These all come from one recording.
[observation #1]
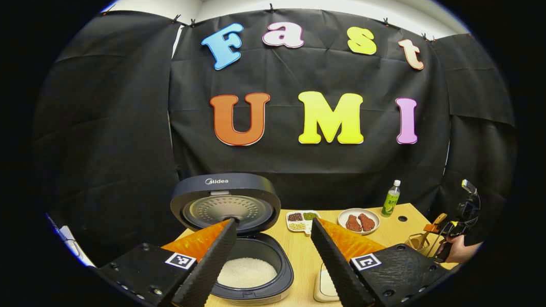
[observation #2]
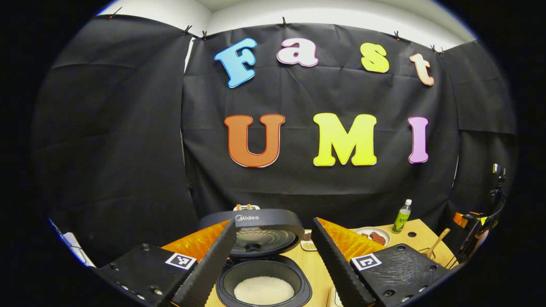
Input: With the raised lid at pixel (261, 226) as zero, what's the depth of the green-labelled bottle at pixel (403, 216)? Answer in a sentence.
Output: The gap is 10.4 inches.
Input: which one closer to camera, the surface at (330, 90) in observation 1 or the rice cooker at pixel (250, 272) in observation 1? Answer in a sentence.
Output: That's the rice cooker at pixel (250, 272) in observation 1.
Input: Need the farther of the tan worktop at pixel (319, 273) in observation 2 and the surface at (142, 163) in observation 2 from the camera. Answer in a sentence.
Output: That's the surface at (142, 163) in observation 2.
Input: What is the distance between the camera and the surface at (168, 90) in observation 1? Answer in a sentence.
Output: It's 29.2 inches away.
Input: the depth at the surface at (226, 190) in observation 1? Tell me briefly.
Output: 9.3 inches, roughly.
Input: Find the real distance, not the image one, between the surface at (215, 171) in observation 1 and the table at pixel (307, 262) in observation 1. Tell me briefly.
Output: Around 27.5 inches.
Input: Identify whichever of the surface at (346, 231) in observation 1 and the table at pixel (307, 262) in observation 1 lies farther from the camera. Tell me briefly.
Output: Farther: the table at pixel (307, 262) in observation 1
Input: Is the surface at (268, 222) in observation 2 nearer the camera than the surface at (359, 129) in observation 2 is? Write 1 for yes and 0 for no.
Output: 1
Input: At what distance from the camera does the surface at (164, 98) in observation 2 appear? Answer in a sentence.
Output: The depth is 27.2 inches.
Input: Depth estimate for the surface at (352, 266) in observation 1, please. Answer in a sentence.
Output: That's 2.4 inches.
